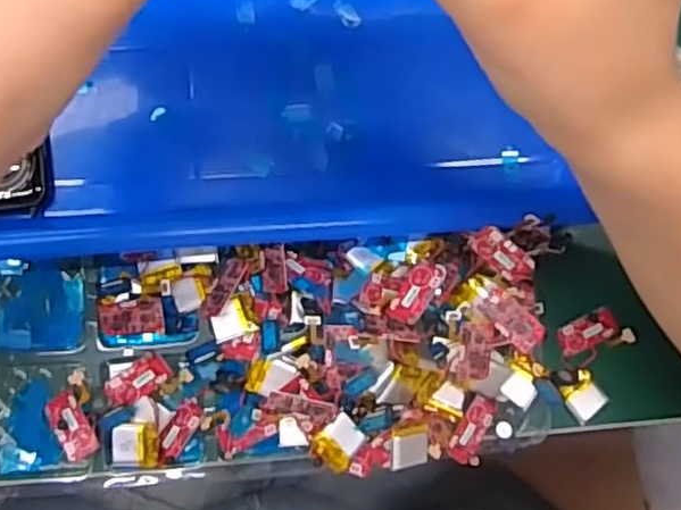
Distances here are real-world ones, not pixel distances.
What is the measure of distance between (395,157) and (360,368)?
109 millimetres

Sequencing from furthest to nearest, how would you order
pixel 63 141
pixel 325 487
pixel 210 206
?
pixel 325 487 → pixel 210 206 → pixel 63 141

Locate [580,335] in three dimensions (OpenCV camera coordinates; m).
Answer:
(0.115, 0.039, 0.362)

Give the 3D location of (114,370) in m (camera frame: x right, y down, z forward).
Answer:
(-0.101, 0.052, 0.325)

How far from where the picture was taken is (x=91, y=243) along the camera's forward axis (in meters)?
0.332

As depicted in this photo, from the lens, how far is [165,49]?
33.1 centimetres

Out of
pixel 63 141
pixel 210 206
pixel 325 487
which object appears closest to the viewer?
pixel 63 141

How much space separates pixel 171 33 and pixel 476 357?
0.200m

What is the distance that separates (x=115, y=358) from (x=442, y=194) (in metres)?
0.172

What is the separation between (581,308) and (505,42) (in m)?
0.220

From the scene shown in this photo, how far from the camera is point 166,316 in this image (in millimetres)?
323

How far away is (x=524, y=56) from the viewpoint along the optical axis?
0.572ft

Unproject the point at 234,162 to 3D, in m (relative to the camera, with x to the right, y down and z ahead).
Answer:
(-0.051, -0.044, 0.354)

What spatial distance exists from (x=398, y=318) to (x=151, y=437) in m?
0.120

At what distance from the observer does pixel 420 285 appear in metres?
0.328

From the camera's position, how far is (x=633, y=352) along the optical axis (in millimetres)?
361

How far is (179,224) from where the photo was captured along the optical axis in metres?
0.350

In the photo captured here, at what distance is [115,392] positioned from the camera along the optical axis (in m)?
0.320

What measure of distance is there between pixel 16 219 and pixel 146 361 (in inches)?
3.25

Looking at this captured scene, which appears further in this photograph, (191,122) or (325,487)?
(325,487)

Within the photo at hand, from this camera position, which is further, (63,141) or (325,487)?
(325,487)

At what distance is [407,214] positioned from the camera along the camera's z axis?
0.368 meters
